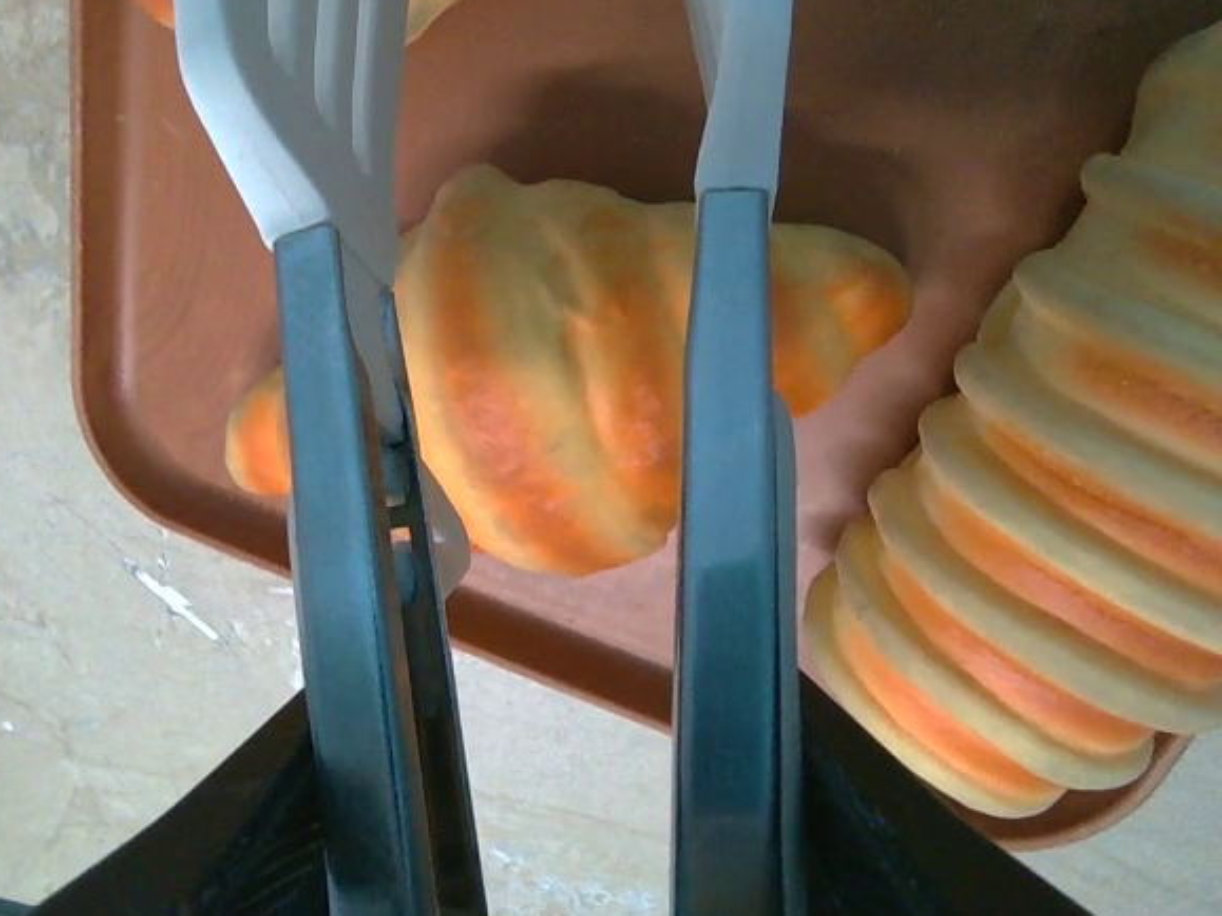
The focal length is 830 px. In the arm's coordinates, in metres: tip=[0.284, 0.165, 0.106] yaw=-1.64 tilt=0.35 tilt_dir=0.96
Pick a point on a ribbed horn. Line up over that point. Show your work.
Ribbed horn: pixel (1054, 608)
Going straight down, the gripper lands at: (559, 694)
Gap right in the image ≈ 0.064 m
Gap up in the image ≈ -0.010 m (measured in the arm's xy plane; from this camera angle, the point appears above the landing spot)
Image right, in the arm's axes = (cos(yaw), sin(yaw)) = (cos(-1.64), sin(-1.64)) = (-0.069, -0.998)
Image up, in the arm's axes = (-sin(yaw), cos(yaw)) = (0.998, -0.069)
Move = gap right · image right + gap up · image up = 0.064 · (-0.069, -0.998) + (-0.010) · (0.998, -0.069) = (-0.014, -0.063) m
Target = tip + move = (0.284, 0.165) + (-0.014, -0.063) = (0.270, 0.102) m
Length of the move = √((-0.014)² + (-0.063)²) = 0.065 m
Lined up before the move (within 0.02 m)? 0.065 ≥ 0.02, so no
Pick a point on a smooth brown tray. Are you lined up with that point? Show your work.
Smooth brown tray: pixel (568, 102)
Going straight down, the gripper lands at: (559, 694)
Gap right in the image ≈ -0.027 m
Gap up in the image ≈ 0.070 m
Image right, in the arm's axes = (cos(yaw), sin(yaw)) = (cos(-1.64), sin(-1.64)) = (-0.069, -0.998)
Image up, in the arm's axes = (-sin(yaw), cos(yaw)) = (0.998, -0.069)
Move = gap right · image right + gap up · image up = -0.027 · (-0.069, -0.998) + 0.070 · (0.998, -0.069) = (0.072, 0.022) m
Target = tip + move = (0.284, 0.165) + (0.072, 0.022) = (0.356, 0.187) m
Length of the move = √(0.072² + 0.022²) = 0.075 m
Lined up (within 0.02 m)? 0.075 ≥ 0.02, so no
